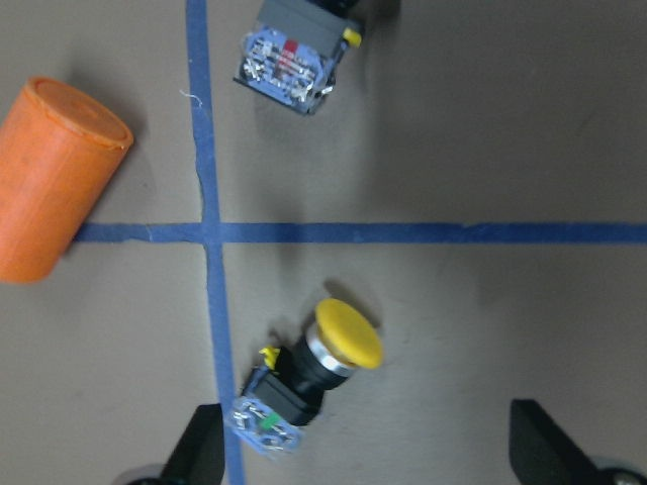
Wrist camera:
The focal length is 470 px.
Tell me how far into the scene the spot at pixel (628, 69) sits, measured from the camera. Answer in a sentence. It's about 0.191 metres away.
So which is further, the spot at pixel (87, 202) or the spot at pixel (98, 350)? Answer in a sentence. The spot at pixel (98, 350) is the more distant one.
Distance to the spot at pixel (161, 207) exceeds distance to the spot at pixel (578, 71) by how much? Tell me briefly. About 0.032 metres further away.
